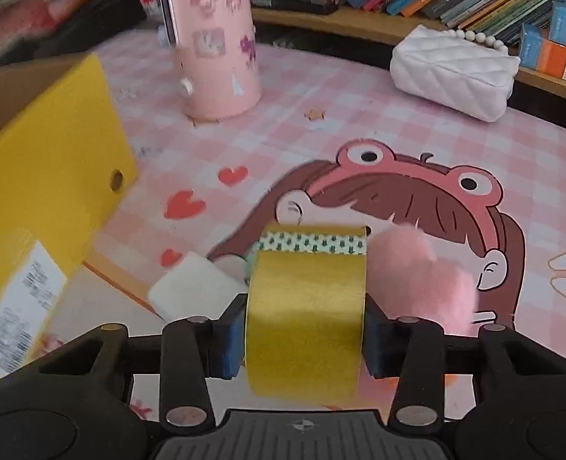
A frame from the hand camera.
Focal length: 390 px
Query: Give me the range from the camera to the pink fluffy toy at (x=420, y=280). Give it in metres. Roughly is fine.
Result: 0.17 metres
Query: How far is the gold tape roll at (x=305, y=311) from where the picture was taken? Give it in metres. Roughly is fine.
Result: 0.12 metres
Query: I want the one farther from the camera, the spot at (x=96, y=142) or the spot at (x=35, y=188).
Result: the spot at (x=96, y=142)
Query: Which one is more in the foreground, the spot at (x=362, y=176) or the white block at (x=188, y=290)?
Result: the white block at (x=188, y=290)
